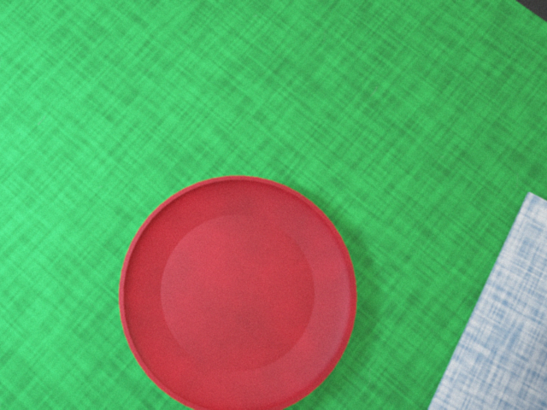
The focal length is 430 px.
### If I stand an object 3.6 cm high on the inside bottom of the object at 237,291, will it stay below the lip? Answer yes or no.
no

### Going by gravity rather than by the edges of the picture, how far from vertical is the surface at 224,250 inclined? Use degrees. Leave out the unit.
90

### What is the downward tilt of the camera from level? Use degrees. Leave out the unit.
79

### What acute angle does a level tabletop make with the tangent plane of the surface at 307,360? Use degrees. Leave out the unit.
20

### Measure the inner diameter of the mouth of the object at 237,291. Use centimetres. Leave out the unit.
23.7

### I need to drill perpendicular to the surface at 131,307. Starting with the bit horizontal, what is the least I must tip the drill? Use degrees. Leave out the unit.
59

